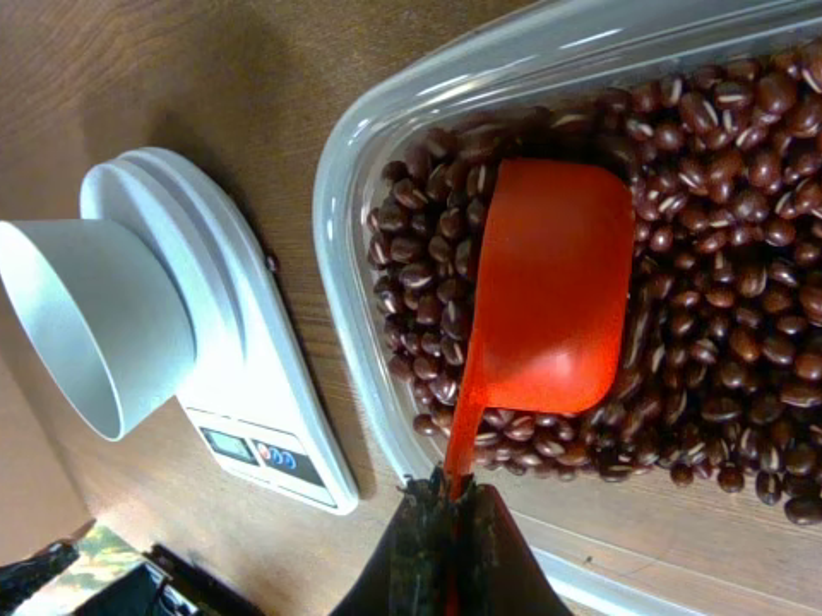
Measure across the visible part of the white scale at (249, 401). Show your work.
Actual size ≈ 22.1 cm
Edges: (128, 152), (315, 505)
Size in the image = sqrt((315 - 128)^2 + (505 - 152)^2) = 399 px
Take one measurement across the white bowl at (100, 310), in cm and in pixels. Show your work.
Actual size ≈ 10.0 cm
Edges: (47, 221), (158, 406)
Size in the image = sqrt((158 - 47)^2 + (406 - 221)^2) = 216 px
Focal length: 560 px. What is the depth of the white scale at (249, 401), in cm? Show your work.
Distance = focal length * actual size / size in the image = 560 * 22.1 / 399 = 31.0 cm
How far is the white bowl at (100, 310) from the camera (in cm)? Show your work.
Distance = focal length * actual size / size in the image = 560 * 10.0 / 216 = 25.9 cm
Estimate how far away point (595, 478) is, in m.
0.210
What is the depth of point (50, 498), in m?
0.957
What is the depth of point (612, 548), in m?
0.219
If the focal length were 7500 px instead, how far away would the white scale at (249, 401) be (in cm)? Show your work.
Distance = focal length * actual size / size in the image = 7500 * 22.1 / 399 = 415.4 cm
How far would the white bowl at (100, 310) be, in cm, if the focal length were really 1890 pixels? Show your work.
Distance = focal length * actual size / size in the image = 1890 * 10.0 / 216 = 87.5 cm
